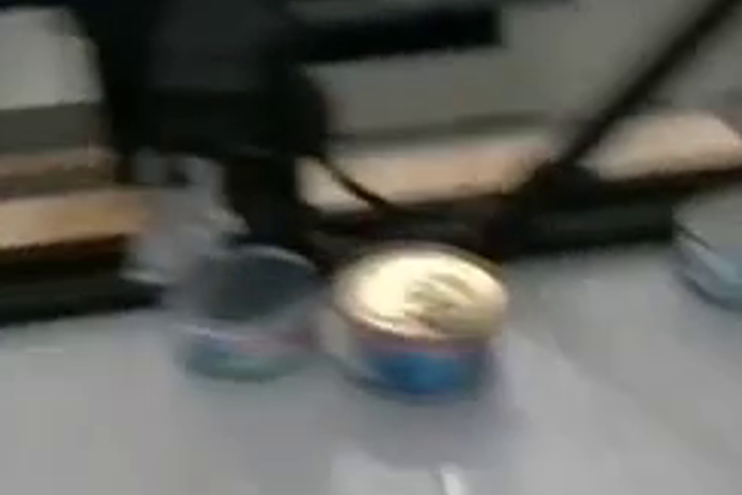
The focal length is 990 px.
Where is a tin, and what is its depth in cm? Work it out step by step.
Location: (418, 299)
Endpoints: (332, 321), (503, 321)
Size in pixels = 503 - 332 = 171 px
Actual size: about 8.6 cm
Depth = focal length * actual size / size in pixels = 990 * 8.6 / 171 = 49.8 cm
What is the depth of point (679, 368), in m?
0.506
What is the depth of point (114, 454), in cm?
48.8
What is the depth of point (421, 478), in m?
0.457
